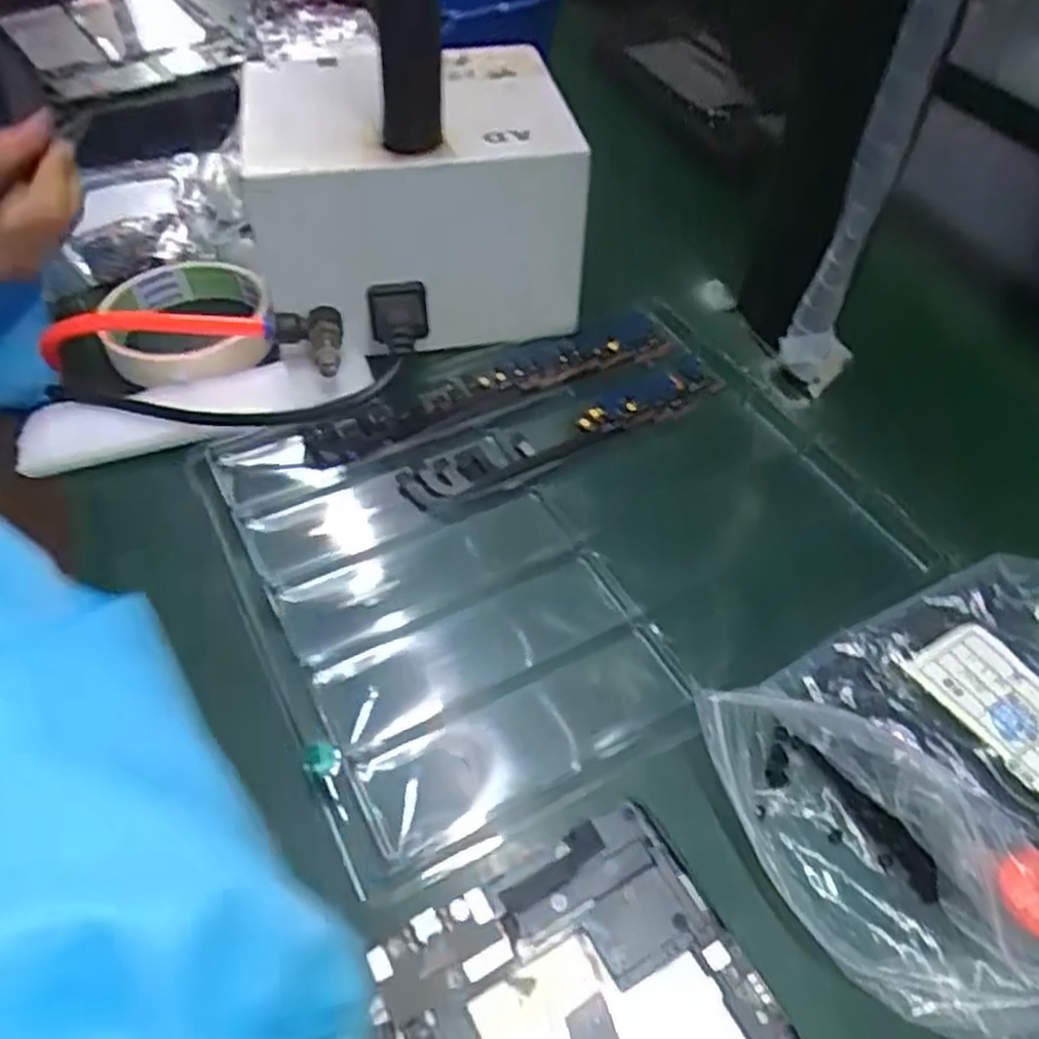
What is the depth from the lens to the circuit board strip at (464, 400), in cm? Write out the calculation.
Edge pixels: (305, 451), (660, 326)
Real size across the view ~ 18.7 cm
Size in pixels = sqrt((660 - 305)**2 + (451 - 326)**2) = 376 px
Focal length ~ 820 px
Distance from the camera = focal length * real size / size in pixels = 820 * 18.7 / 376 = 40.8 cm
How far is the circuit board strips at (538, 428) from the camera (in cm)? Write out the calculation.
Edge pixels: (410, 502), (701, 365)
Real size across the view ~ 15.6 cm
Size in pixels = sqrt((701 - 410)**2 + (502 - 365)**2) = 322 px
Distance from the camera = focal length * real size / size in pixels = 820 * 15.6 / 322 = 39.7 cm
